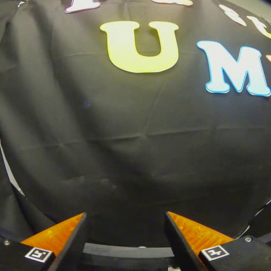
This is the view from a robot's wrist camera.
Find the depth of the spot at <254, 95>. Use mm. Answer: 557 millimeters
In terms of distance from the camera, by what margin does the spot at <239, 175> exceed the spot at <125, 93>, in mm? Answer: 94 millimeters
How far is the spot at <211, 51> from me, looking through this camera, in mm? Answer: 540 millimeters
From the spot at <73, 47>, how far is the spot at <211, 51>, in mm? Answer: 571 millimeters
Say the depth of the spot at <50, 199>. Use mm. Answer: 557 millimeters
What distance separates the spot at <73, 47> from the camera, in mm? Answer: 486 millimeters
